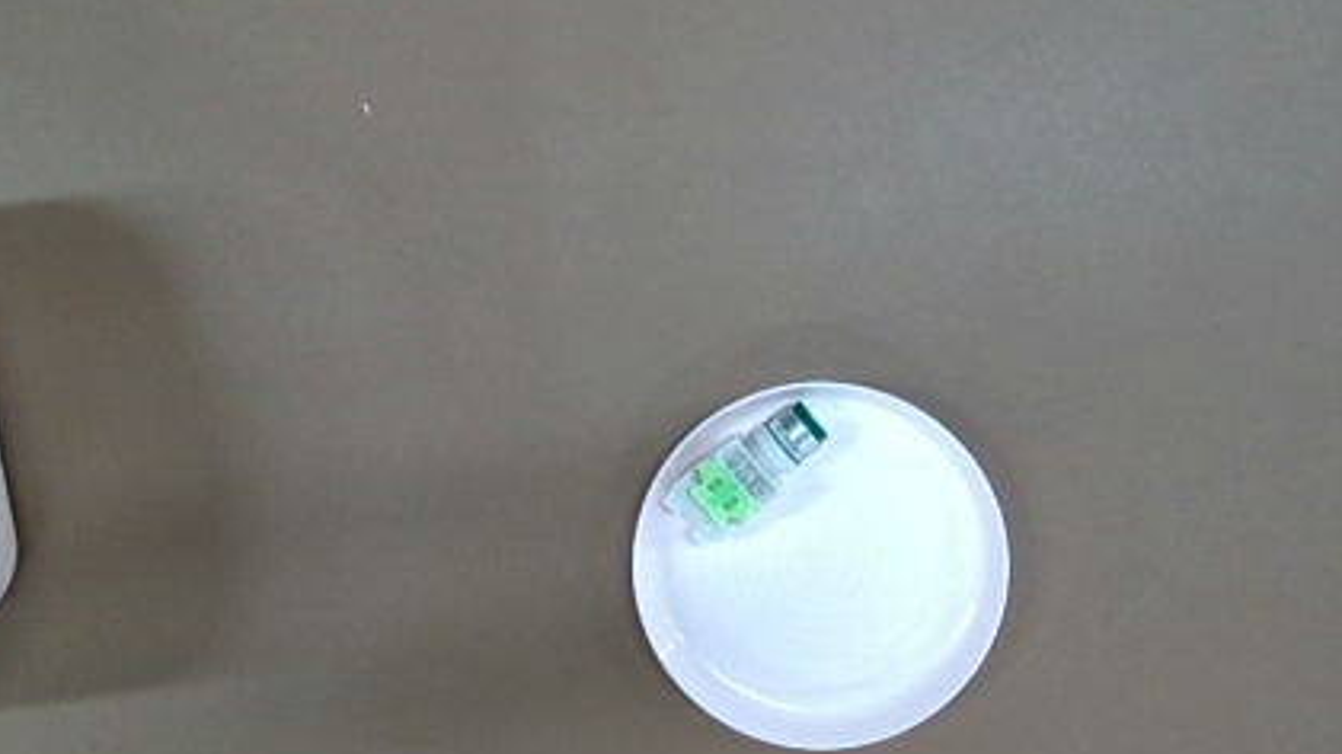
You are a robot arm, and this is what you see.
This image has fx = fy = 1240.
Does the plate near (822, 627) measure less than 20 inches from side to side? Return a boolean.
True

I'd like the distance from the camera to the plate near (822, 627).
626 millimetres.

